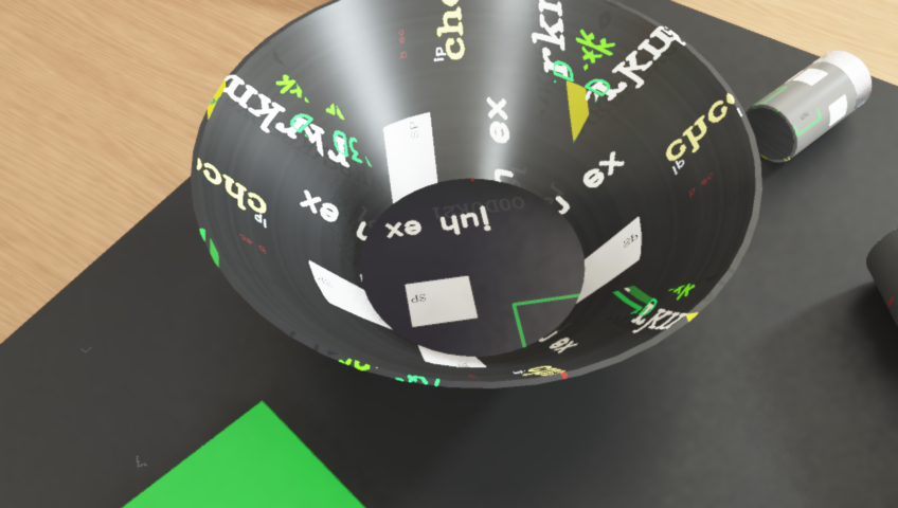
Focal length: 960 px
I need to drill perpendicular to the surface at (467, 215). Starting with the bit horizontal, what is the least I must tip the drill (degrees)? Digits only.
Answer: 90
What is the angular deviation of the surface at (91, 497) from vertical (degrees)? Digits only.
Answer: 90
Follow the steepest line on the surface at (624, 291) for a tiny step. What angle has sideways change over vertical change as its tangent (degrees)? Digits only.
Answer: 39
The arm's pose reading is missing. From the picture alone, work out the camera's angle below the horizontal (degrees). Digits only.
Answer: 52
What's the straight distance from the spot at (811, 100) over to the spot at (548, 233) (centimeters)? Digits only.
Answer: 11.9
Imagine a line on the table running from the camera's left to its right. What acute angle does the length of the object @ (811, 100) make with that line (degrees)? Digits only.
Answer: 40
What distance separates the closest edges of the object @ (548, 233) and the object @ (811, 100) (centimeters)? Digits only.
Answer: 5.7
